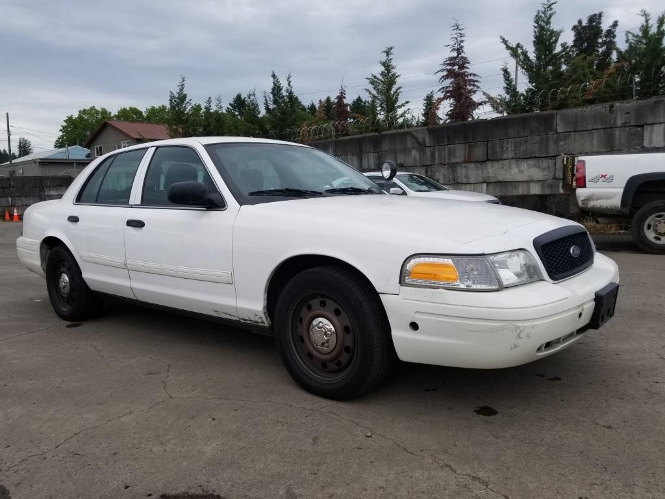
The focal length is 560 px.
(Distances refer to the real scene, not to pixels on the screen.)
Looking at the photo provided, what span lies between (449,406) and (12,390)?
262cm

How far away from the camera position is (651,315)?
4.71 metres

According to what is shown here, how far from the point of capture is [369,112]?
49.7 ft

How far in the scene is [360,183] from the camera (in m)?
4.38

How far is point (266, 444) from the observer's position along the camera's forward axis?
2.66 meters

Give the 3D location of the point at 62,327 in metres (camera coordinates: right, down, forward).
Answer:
(-2.37, 0.68, 4.93)

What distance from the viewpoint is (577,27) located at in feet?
106

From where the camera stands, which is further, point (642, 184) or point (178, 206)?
point (642, 184)

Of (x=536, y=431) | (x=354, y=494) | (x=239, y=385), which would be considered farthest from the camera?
(x=239, y=385)

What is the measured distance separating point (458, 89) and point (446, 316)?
12.9 meters

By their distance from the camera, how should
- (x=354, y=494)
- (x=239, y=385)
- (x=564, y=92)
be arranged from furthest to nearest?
(x=564, y=92)
(x=239, y=385)
(x=354, y=494)

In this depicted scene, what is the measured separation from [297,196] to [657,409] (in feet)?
7.77

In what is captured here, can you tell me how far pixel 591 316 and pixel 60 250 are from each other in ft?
14.1

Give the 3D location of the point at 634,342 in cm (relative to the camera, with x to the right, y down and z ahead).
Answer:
(215, 66, 402)

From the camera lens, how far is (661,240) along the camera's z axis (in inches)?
308

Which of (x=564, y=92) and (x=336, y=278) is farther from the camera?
(x=564, y=92)

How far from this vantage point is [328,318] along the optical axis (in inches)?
121

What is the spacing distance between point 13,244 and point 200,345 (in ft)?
30.9

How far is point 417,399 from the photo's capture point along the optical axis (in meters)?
3.14

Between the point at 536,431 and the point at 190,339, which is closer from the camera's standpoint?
the point at 536,431

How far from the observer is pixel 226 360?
3930mm

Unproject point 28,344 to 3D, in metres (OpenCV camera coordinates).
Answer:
(-2.38, 0.75, 4.41)

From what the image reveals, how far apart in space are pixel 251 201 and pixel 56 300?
267 centimetres
